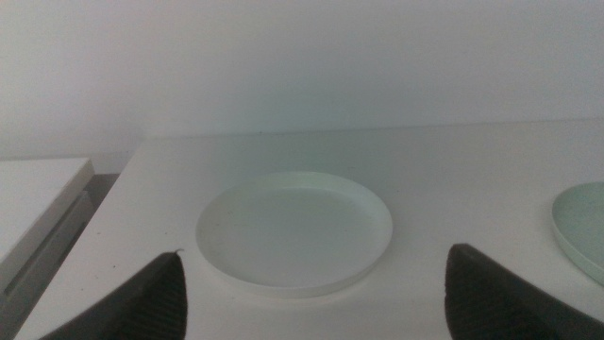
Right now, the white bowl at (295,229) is 31.1 centimeters from the gripper tips.
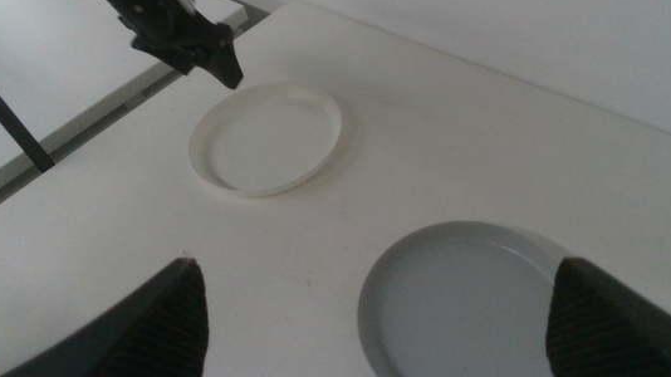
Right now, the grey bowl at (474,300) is 41.3 centimeters from the gripper tips.
